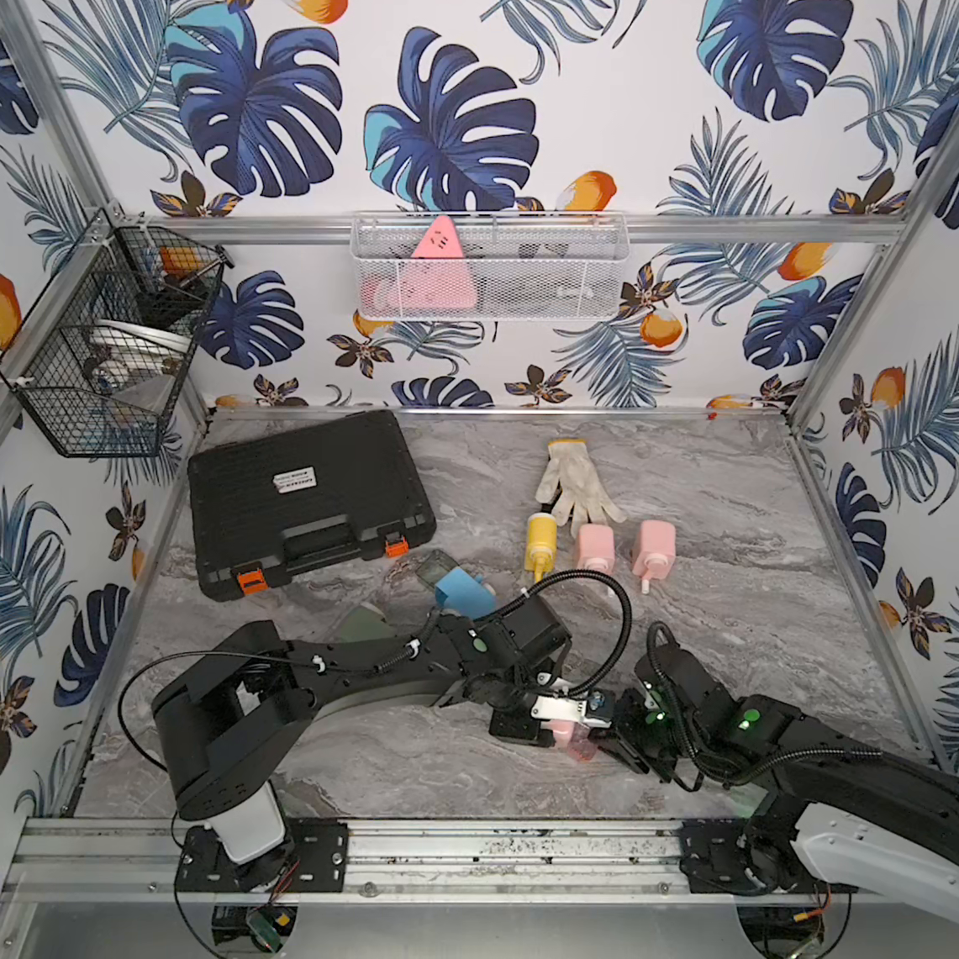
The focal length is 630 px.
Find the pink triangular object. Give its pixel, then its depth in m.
(437, 276), 0.922 m
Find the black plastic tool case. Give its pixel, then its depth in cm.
(268, 508), 102.1 cm
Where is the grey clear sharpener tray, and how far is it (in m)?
(434, 564), 1.021 m
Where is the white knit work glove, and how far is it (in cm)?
(573, 477), 110.5 cm
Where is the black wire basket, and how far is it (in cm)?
(97, 366), 85.0 cm
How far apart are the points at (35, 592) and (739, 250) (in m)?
1.136
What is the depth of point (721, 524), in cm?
108.5
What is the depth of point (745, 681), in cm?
90.5
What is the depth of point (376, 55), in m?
0.787
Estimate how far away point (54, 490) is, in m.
0.789
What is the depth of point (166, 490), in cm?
117.0
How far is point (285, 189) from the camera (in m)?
0.924
